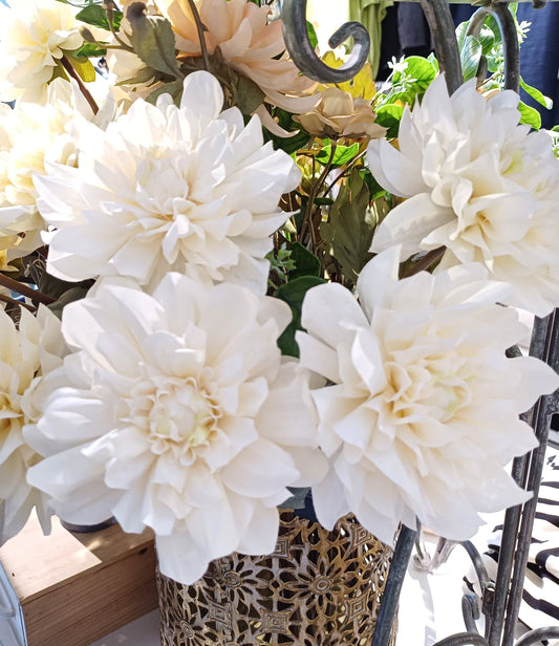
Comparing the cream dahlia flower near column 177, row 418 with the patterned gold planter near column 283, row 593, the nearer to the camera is the cream dahlia flower.
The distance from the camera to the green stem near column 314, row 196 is 0.623 meters.
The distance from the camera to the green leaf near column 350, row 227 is 0.556 meters.
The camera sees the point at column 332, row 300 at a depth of 0.460 meters.
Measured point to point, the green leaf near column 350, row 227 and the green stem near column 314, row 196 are 0.075 meters apart.
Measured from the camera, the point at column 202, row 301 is 0.455 meters away.
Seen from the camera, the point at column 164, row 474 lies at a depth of 0.446 meters.
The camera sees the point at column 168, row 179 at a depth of 0.479 meters.
